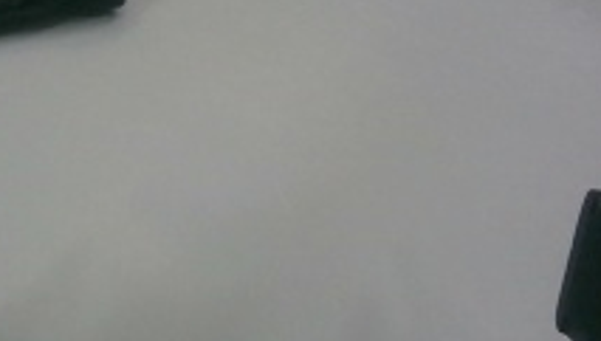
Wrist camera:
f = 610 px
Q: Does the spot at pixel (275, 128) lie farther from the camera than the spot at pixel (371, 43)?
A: no
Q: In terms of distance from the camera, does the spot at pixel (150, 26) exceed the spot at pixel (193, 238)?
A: yes
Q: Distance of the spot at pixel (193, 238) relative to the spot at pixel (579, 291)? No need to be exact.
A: Roughly 12 centimeters.
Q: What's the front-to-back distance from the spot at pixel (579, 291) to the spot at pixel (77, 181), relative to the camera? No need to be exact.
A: Depth difference is 10 centimeters.
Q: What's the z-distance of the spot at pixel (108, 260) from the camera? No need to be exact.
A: It's about 17 centimeters away.
